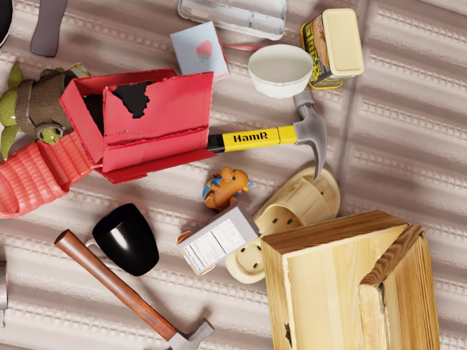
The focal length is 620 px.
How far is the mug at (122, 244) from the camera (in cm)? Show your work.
Endpoints: (97, 222), (158, 262)
Actual size ≈ 11.9 cm
Size in pixels = √((158 - 97)² + (262 - 222)²) = 73 px
Depth = focal length × actual size / size in pixels = 620 × 11.9 / 73 = 101.1 cm
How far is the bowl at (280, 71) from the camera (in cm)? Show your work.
Endpoints: (248, 71), (312, 71)
Actual size ≈ 11.7 cm
Size in pixels = 312 - 248 = 64 px
Depth = focal length × actual size / size in pixels = 620 × 11.7 / 64 = 113.3 cm
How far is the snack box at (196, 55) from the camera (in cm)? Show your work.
Endpoints: (196, 25), (215, 81)
Actual size ≈ 10.4 cm
Size in pixels = √((215 - 196)² + (81 - 25)²) = 59 px
Depth = focal length × actual size / size in pixels = 620 × 10.4 / 59 = 109.3 cm
